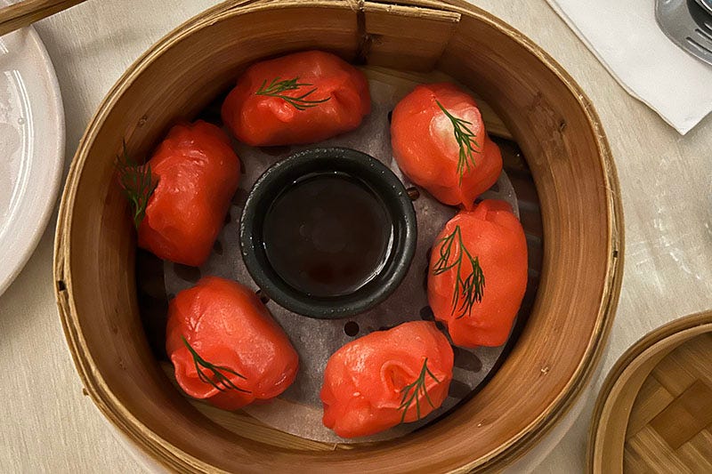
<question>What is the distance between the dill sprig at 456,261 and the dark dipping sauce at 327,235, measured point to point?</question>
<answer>Approximately 2.2 in</answer>
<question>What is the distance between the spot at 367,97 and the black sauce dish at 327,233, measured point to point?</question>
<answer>Approximately 2.2 in</answer>
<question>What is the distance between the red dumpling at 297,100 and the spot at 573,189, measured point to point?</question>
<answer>Approximately 4.3 in</answer>
